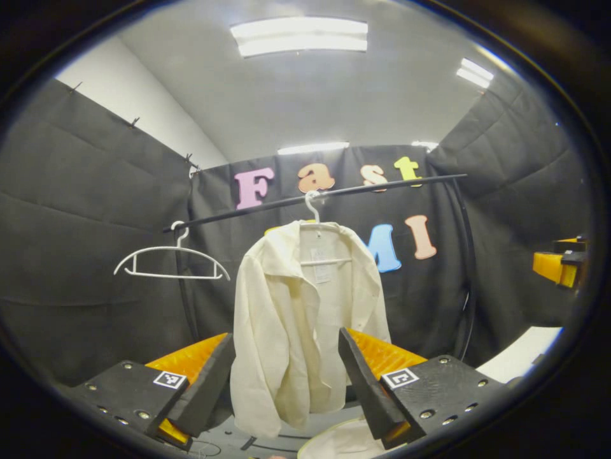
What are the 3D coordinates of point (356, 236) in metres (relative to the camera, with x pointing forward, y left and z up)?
(0.558, -0.144, -0.023)

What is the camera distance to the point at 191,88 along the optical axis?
1412 mm

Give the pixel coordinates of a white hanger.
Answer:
(317, 224)

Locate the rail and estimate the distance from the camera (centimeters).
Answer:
[324, 194], 54.8 centimeters

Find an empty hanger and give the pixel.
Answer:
(170, 261)

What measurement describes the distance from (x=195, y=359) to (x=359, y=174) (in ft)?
4.786

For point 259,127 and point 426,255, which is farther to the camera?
point 259,127

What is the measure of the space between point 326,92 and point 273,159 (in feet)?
4.535

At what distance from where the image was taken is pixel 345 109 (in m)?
2.132

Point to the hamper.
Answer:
(338, 443)

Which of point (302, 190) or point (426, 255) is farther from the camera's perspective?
point (302, 190)

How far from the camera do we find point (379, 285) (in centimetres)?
49.4

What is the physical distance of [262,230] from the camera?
125.9cm

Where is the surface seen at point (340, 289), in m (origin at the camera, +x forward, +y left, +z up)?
(0.543, -0.100, -0.190)

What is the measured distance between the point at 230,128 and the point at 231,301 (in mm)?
2356

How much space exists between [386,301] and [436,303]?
0.373m

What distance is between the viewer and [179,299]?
39.02 inches

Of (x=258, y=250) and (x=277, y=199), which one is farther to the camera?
(x=277, y=199)

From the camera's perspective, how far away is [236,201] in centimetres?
135.9

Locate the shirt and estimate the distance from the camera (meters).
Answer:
(301, 319), 0.405 meters

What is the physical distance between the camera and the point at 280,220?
1.279 metres

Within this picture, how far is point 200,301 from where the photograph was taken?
1.024m
